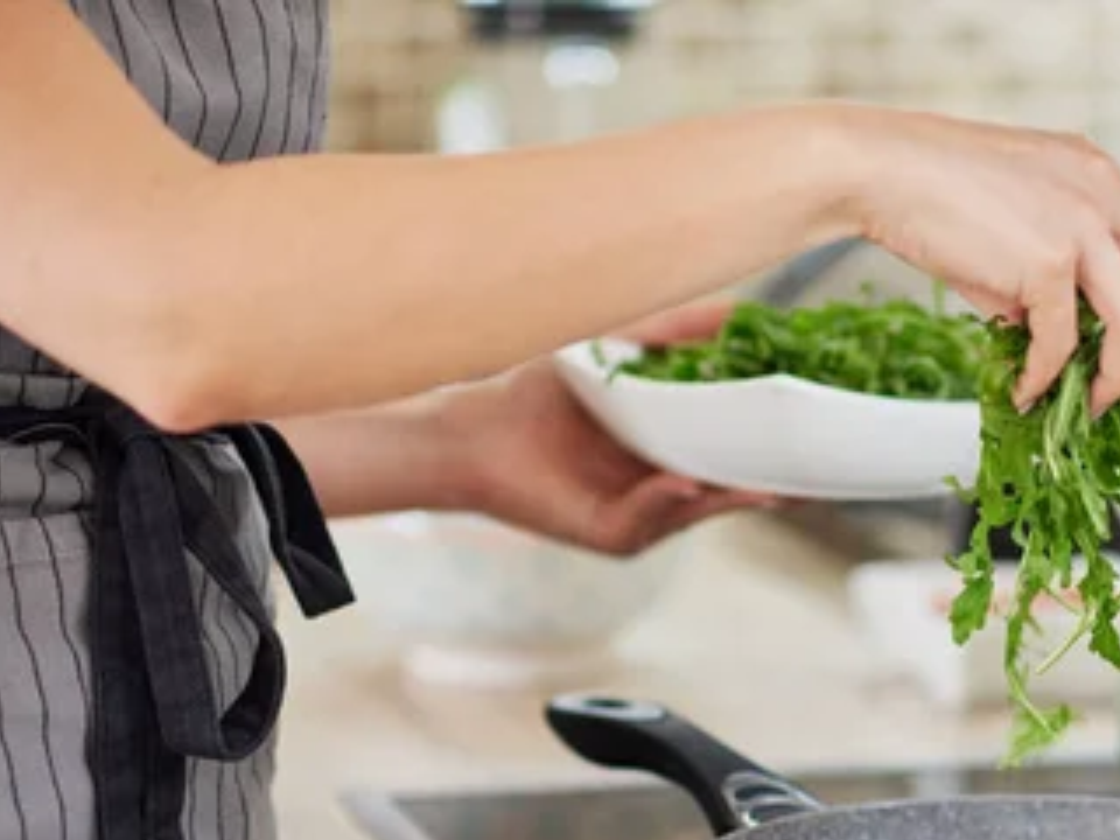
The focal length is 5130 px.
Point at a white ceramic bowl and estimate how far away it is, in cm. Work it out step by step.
Position in the image: (778, 432)
Edges: (572, 390), (978, 463)
Span in the image = sqrt((978 - 572)^2 + (463 - 390)^2) = 413 px
Actual span ≈ 19.2 cm
Distance from the camera = focal length * actual span / span in the image = 5130 * 19.2 / 413 = 238.5 cm
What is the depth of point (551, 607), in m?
2.83
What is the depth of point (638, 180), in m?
1.88
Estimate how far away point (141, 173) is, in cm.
184.1
